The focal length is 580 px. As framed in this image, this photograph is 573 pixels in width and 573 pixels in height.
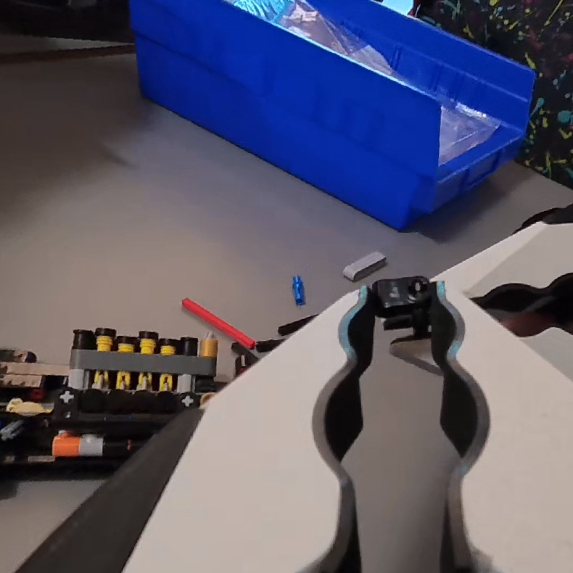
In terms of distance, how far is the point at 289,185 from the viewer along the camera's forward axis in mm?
475

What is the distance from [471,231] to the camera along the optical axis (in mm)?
470

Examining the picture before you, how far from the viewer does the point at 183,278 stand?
1.150 ft

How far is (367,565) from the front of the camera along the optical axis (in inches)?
8.46

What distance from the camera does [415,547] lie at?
0.223 metres

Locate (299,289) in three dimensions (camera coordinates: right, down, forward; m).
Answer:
(0.011, 0.003, 0.352)

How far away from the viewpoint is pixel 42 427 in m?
0.240

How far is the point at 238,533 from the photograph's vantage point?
0.073 metres

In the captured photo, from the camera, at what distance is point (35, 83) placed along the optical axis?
53.1cm

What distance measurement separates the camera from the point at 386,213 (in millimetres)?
442
